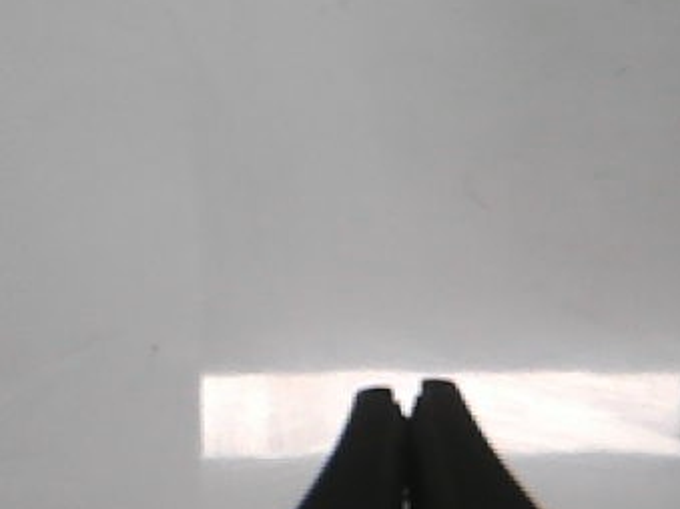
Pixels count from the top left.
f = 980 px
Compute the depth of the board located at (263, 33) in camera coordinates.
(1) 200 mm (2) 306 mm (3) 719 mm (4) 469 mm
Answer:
2
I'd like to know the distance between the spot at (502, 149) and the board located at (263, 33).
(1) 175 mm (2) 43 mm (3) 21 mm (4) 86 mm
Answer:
4
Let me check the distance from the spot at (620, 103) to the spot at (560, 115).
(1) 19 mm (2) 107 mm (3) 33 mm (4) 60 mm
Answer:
1
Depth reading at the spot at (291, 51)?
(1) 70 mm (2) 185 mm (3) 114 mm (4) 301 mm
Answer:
4
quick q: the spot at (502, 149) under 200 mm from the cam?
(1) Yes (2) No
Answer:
2
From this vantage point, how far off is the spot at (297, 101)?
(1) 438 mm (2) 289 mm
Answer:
2
